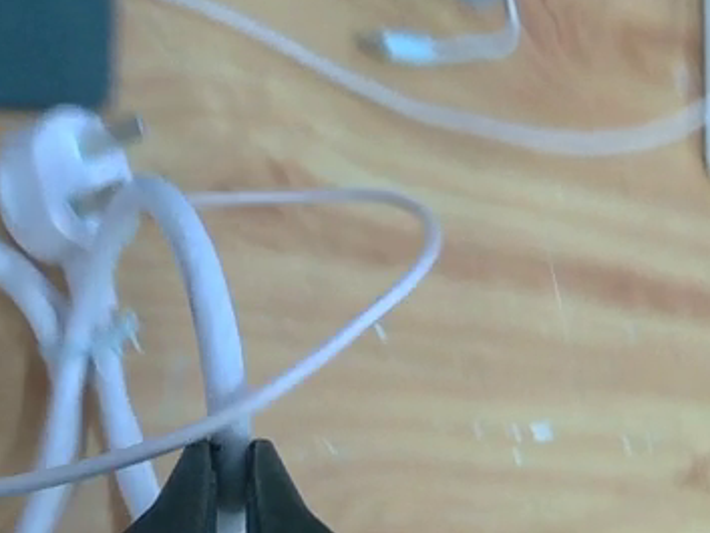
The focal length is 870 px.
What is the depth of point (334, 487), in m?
0.263
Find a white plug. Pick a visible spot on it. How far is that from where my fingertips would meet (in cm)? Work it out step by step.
Where the fingertips would meet: pixel (234, 453), depth: about 14.9 cm
White plug: pixel (61, 173), depth: about 21.4 cm
Ahead = object depth - fingertip depth = 21.4 - 14.9 = 6.5 cm
Right of the fingertips: about -4.3 cm
Down from the fingertips: about -6.0 cm
Straight-line distance = sqrt(ahead^2 + right^2 + down^2) = sqrt(6.5^2 + (-4.3)^2 + (-6.0)^2) = 9.8 cm
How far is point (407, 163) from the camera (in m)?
0.281
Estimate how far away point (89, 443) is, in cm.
23.3
